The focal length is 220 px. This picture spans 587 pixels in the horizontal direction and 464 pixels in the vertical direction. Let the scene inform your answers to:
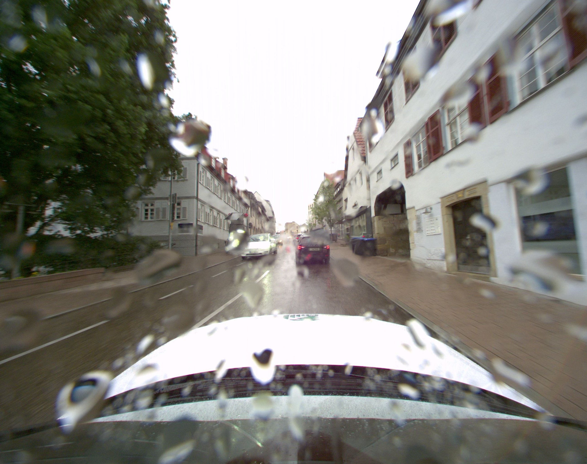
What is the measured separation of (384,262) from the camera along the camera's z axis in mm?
10272

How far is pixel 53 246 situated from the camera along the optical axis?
362 inches

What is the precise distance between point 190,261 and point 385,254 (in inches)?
457

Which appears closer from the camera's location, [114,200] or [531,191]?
[531,191]

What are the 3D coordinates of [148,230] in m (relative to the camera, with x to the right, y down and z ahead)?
(-10.64, -0.01, 15.69)

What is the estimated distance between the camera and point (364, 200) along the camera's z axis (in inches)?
596

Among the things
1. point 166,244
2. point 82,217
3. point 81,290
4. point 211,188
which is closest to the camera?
point 81,290

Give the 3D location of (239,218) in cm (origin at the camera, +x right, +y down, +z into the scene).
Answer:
(-515, -107, 1961)

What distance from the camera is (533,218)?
15.7 ft

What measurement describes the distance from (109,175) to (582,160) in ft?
47.0

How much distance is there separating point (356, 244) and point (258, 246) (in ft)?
21.7

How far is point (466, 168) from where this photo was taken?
6177 millimetres

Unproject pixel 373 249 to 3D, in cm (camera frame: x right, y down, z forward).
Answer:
(457, 112, 1327)

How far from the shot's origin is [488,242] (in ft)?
18.5

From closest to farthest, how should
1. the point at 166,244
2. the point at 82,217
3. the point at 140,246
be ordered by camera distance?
the point at 82,217 < the point at 140,246 < the point at 166,244

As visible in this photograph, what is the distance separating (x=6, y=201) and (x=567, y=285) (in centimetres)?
1698

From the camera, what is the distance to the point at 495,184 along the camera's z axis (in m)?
5.38

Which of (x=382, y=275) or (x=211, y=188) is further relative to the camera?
(x=211, y=188)

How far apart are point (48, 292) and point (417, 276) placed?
35.2 ft

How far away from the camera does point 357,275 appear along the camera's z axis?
7.84 metres

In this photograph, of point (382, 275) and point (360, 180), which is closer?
point (382, 275)

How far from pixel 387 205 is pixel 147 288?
43.2 feet

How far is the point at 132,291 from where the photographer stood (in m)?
6.63
